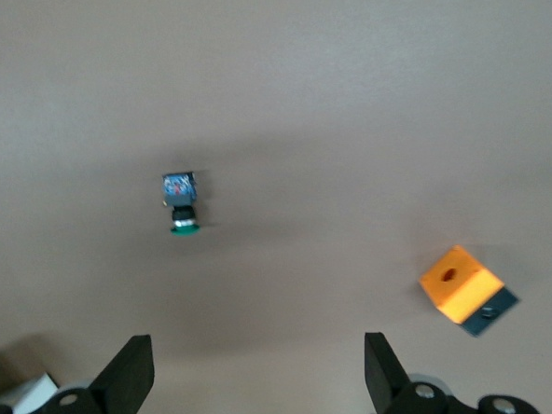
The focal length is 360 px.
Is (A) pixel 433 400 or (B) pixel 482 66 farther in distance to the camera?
(B) pixel 482 66

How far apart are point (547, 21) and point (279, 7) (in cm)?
30.1

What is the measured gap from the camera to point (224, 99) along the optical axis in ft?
1.444

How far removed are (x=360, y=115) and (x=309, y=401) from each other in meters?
0.439

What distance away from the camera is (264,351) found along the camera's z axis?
21.22 inches

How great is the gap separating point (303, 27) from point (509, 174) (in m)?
0.312

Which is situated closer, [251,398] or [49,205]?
[49,205]

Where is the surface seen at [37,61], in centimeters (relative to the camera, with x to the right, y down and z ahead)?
(-28.9, -17.7, 44.0)

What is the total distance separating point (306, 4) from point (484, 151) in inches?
10.91

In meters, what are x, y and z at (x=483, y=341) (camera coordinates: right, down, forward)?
(0.302, 0.196, 0.514)

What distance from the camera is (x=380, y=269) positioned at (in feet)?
1.609

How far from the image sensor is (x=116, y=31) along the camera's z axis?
0.425 m

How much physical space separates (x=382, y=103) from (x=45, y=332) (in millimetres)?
586

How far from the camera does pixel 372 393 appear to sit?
137 mm

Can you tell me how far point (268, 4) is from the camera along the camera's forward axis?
16.03 inches

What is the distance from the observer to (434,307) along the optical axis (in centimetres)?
50.3

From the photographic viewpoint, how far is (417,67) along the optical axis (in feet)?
1.368

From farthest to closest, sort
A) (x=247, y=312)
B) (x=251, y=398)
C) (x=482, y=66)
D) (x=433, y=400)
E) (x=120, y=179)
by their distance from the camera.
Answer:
1. (x=251, y=398)
2. (x=247, y=312)
3. (x=120, y=179)
4. (x=482, y=66)
5. (x=433, y=400)

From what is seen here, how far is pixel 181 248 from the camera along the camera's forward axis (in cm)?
49.8

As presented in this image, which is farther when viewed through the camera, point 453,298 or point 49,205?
point 49,205

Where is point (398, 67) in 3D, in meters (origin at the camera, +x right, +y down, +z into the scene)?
(0.144, -0.163, 0.418)

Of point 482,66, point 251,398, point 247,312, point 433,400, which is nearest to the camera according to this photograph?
point 433,400

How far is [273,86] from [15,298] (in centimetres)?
48.6
